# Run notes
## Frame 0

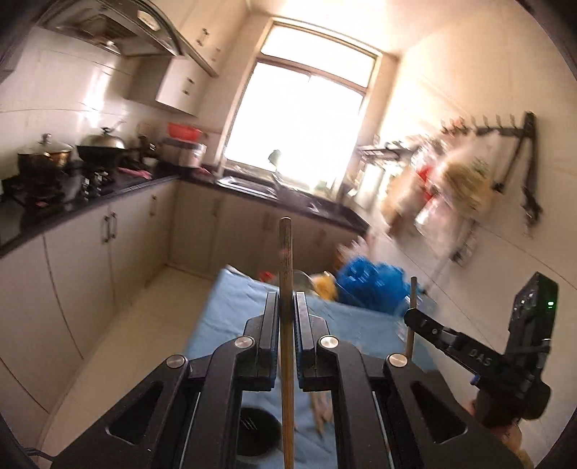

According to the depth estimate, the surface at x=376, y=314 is 71 centimeters from the camera.
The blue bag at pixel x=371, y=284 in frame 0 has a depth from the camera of 90 centimeters.
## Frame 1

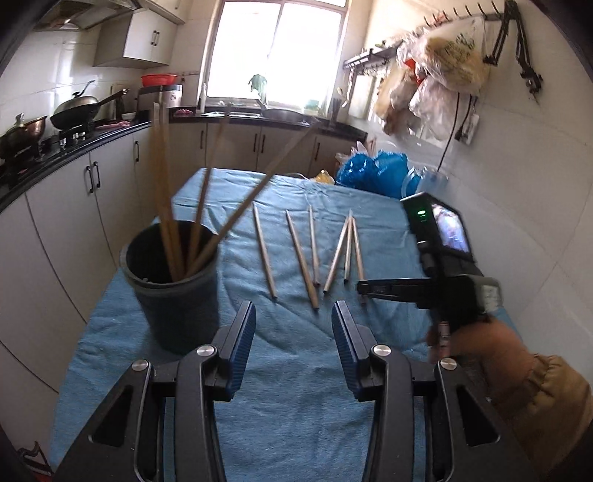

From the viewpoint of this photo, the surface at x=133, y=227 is 116 centimeters away.
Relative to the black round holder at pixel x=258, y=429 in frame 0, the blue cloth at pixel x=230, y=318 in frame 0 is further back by 28 centimeters.
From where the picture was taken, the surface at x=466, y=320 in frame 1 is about 14 centimeters away.
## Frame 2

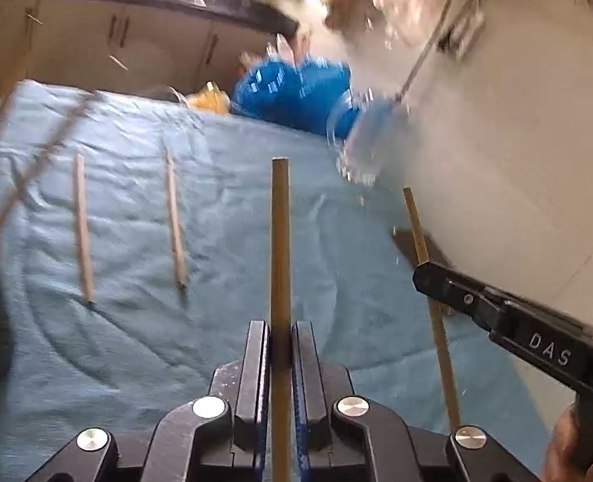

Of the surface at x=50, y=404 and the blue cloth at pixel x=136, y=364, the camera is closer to the surface at x=50, y=404.
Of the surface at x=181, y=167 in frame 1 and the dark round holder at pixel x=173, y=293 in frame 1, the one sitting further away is the surface at x=181, y=167 in frame 1.
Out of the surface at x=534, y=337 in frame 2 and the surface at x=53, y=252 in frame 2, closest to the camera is the surface at x=534, y=337 in frame 2.
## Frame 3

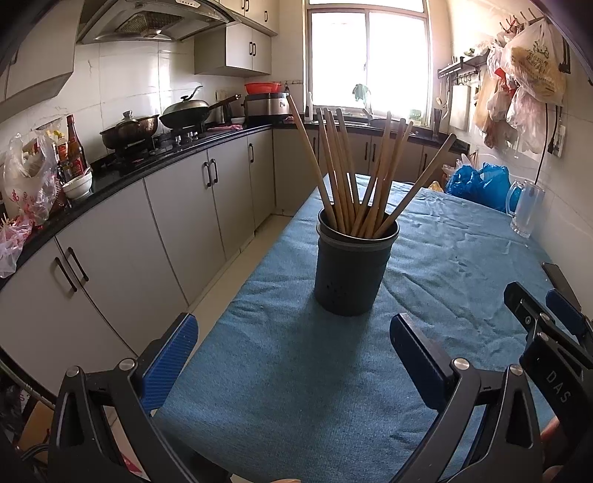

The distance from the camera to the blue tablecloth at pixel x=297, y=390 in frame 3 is 17 centimeters.
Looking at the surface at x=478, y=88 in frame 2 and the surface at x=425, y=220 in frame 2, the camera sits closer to the surface at x=478, y=88 in frame 2.
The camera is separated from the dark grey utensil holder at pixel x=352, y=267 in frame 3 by 21 centimeters.
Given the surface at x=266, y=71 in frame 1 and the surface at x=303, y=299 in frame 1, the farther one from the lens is the surface at x=266, y=71 in frame 1.
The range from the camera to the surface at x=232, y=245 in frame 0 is 162 centimeters.
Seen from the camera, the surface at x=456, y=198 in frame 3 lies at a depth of 55 centimeters.
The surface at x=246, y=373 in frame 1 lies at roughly 18 centimeters from the camera.
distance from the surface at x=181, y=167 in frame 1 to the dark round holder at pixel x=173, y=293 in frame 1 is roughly 160 centimeters
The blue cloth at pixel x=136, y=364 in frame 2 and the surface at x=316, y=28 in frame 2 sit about 135 centimeters from each other.
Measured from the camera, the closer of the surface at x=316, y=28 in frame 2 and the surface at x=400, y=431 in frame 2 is the surface at x=400, y=431 in frame 2.
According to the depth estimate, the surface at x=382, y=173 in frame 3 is 23 centimeters from the camera.
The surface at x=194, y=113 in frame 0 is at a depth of 166 centimeters.
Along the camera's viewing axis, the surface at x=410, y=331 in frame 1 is 26 centimeters out.
